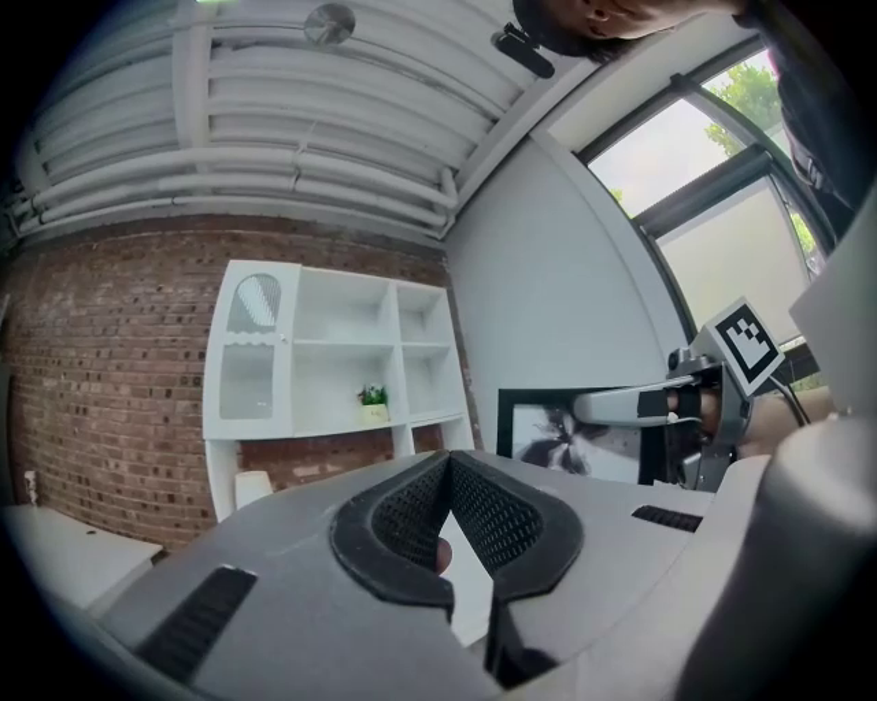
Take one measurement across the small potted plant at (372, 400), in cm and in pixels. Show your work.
True span ≈ 16.8 cm
Edge pixels: (371, 385), (374, 423)
Span in pixels = √((374 − 371)² + (423 − 385)²) = 38 px
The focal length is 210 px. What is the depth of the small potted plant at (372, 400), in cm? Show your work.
Distance = focal length × true span / span in pixels = 210 × 16.8 / 38 = 92.8 cm
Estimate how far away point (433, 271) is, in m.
1.546
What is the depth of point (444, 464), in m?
0.099
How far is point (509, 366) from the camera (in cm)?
113.7
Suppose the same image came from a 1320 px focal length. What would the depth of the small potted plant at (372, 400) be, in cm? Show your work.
Distance = focal length × true span / span in pixels = 1320 × 16.8 / 38 = 583.6 cm
